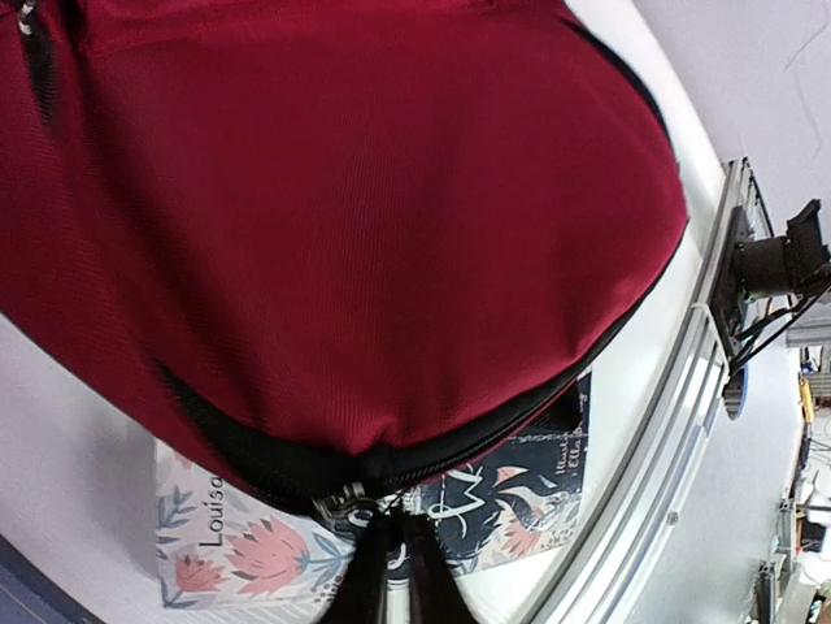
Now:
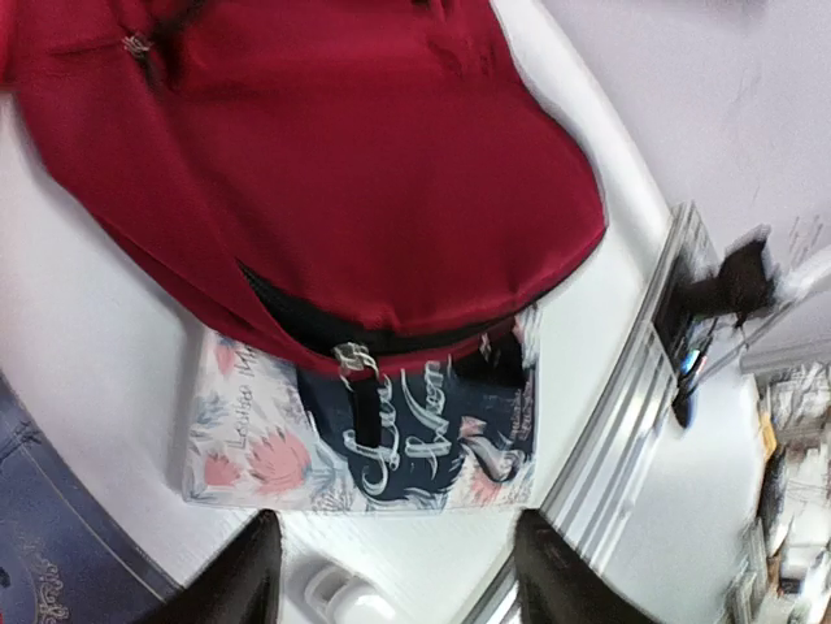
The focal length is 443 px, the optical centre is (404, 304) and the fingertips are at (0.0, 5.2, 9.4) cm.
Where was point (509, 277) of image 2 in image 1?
[566, 328]
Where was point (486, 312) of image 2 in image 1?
[534, 388]
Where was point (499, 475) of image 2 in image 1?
[539, 523]
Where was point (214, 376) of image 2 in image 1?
[177, 470]
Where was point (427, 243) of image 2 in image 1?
[451, 278]
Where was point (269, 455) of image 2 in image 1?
[254, 550]
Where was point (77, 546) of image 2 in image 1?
out of view
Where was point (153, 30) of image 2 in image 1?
out of view
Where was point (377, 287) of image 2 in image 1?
[375, 381]
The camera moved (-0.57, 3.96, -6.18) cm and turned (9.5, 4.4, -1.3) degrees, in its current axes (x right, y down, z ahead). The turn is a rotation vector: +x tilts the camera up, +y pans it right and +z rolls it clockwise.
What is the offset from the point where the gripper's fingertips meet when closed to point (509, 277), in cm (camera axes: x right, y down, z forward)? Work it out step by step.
In image 1: (566, 328)
Lens distortion: small
With the camera's turn undone = (566, 328) rotated by (-9.5, -4.4, 1.3) degrees = (530, 405)
Parallax in y = 405 - 277 = 128 px
Pixels from centre = 405 - 304 = 101 px
Depth = (focal length × move down - pixels from centre × move ahead) / parallax = (443 × 3.96 - 101 × (-6.18)) / 128 = (1754.28 - (-624.18)) / 128 = 2378.46 / 128 = 18.6 cm
Right of the camera = (x - centre x) × depth / focal length = (509 - 404) × 18.6 / 443 = 4.4 cm
Down from the camera = (y - centre y) × depth / focal length = (277 - 304) × 18.6 / 443 = -1.1 cm
Offset = (right, down, depth) - fingertips = (4.4, -1.1, 18.6) - (0.0, 5.2, 9.4) = (4.4, -6.3, 9.2) cm
Between the fingers? no
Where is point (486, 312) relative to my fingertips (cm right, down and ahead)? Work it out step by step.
In image 1: (534, 388)
Lens distortion: small
With the camera's turn undone = (534, 388) rotated by (-9.5, -4.4, 1.3) degrees = (500, 468)
Parallax in y = 468 - 312 = 156 px
Pixels from centre = 468 - 304 = 164 px
Depth = (focal length × move down - pixels from centre × move ahead) / parallax = (443 × 3.96 - 164 × (-6.18)) / 156 = (1754.28 - (-1013.52)) / 156 = 2767.8 / 156 = 17.7 cm
Right of the camera = (x - centre x) × depth / focal length = (486 - 404) × 17.7 / 443 = 3.3 cm
Down from the camera = (y - centre y) × depth / focal length = (312 - 304) × 17.7 / 443 = 0.3 cm
Offset = (right, down, depth) - fingertips = (3.3, 0.3, 17.7) - (0.0, 5.2, 9.4) = (3.3, -4.9, 8.3) cm
Between the fingers? no
